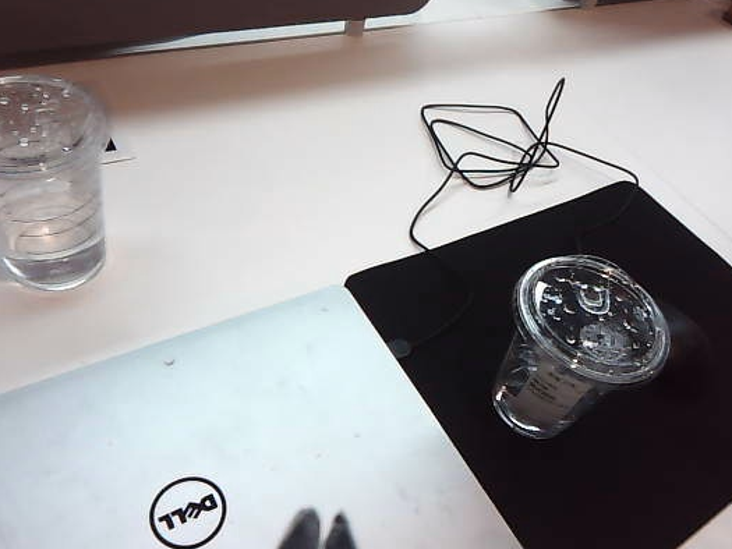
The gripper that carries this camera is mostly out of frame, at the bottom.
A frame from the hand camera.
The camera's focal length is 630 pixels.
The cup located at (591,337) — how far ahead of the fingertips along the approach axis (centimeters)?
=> Something like 24.6 cm.
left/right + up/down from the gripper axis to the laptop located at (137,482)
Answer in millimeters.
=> Move 132 mm left and 192 mm down.
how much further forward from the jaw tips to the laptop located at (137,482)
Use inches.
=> Around 7.6 in forward.
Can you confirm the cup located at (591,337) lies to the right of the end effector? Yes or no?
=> yes
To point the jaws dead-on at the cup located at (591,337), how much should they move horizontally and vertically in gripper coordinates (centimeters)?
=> Shift 12.8 cm right and 12.9 cm down.
